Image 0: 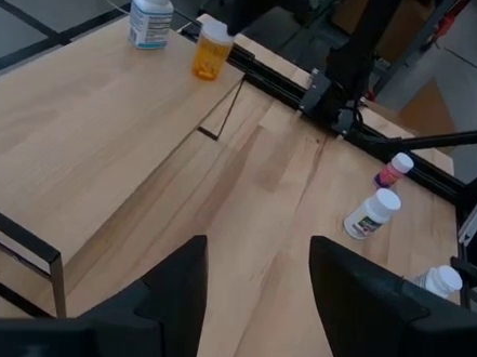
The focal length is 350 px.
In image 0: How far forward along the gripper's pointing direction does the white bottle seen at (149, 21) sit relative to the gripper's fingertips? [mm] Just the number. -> 413
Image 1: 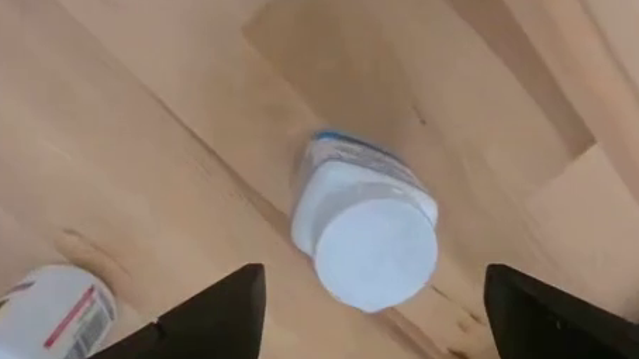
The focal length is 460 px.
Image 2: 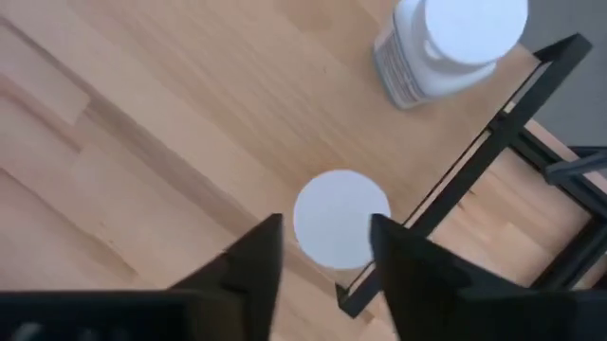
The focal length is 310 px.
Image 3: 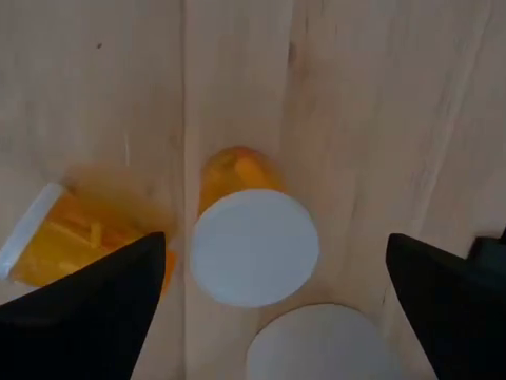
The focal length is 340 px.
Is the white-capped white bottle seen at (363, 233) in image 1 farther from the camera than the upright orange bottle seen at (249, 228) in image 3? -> Yes
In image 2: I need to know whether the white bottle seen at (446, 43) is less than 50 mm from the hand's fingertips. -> No
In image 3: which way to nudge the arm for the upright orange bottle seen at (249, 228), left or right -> left
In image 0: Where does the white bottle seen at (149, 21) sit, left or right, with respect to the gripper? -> left
